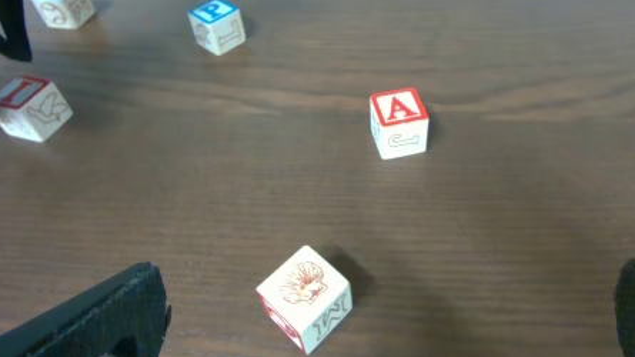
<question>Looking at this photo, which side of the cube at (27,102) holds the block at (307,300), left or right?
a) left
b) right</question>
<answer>b</answer>
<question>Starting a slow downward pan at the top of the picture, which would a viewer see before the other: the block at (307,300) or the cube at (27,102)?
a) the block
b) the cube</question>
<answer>b</answer>
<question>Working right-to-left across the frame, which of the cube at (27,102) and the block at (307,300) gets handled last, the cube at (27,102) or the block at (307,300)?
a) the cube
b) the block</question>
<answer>a</answer>
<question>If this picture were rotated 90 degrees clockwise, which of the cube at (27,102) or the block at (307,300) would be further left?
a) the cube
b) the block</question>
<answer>b</answer>
